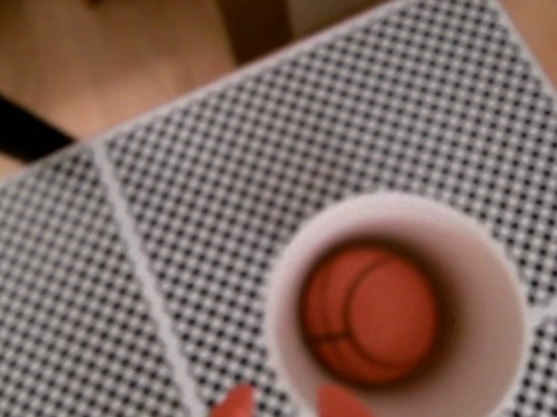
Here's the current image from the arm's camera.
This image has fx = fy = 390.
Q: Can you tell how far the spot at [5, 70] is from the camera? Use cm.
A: Estimated at 84.5 centimeters.
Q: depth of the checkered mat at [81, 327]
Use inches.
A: Looks like 9.9 inches.
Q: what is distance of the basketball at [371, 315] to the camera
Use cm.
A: Roughly 16.6 centimeters.
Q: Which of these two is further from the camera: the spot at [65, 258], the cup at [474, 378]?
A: The spot at [65, 258] sits farther back.
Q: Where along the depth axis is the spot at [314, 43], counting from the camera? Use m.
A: It's 0.254 meters away.
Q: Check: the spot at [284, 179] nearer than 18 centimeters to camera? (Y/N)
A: N
